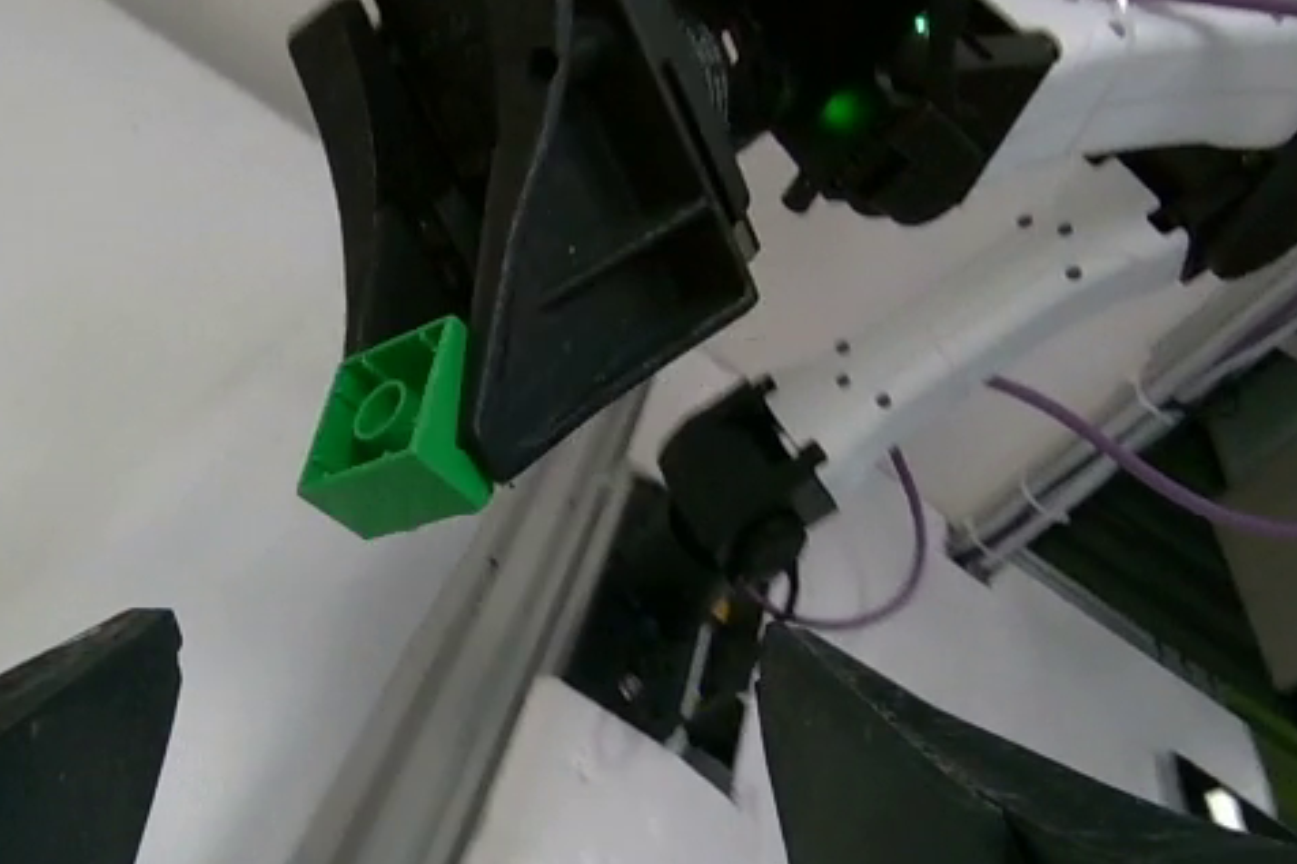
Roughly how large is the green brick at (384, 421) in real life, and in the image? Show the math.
Real span ≈ 3.7 cm
Edges: (372, 349), (403, 529)
Span in pixels = sqrt((403 - 372)^2 + (529 - 349)^2) = 183 px
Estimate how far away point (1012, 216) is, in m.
0.734
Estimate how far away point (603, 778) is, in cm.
53.9
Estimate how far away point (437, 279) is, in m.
0.244
